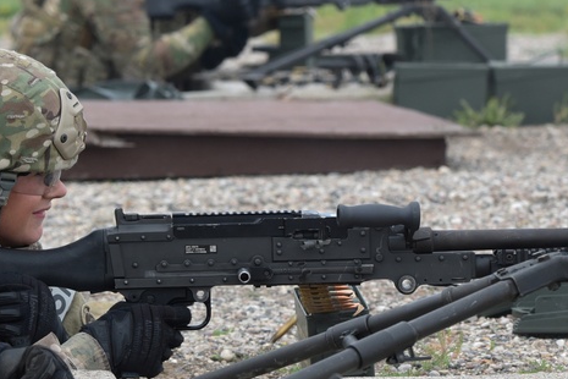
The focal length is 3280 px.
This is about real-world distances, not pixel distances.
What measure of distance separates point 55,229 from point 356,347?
798 centimetres

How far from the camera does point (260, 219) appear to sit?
28.3 feet

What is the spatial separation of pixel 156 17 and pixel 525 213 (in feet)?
21.1

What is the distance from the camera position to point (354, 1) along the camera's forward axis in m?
22.7

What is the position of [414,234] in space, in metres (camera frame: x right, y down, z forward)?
(0.34, 0.12, 8.53)

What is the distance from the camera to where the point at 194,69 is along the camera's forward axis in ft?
72.8

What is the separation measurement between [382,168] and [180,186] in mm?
1210

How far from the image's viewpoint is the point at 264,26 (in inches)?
915

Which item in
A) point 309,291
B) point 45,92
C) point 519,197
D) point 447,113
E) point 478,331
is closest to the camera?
point 45,92

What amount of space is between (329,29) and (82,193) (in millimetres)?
20524

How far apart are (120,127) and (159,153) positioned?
1.10ft

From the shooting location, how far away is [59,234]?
48.9 ft

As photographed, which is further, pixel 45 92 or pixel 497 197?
pixel 497 197

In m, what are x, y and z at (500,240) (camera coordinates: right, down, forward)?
(0.55, 0.13, 8.31)

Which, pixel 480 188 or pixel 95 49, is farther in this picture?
pixel 95 49

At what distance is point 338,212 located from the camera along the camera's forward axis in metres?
8.38

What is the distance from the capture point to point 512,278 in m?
7.83

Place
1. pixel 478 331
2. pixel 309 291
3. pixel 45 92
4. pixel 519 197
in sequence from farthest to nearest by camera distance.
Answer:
pixel 519 197, pixel 478 331, pixel 309 291, pixel 45 92

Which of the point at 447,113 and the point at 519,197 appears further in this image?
the point at 447,113

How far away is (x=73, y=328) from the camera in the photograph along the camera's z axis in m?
9.17

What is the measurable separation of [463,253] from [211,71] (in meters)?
14.7

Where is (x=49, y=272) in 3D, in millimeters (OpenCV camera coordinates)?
(-596, 210, 8346)

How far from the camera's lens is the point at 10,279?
8188mm
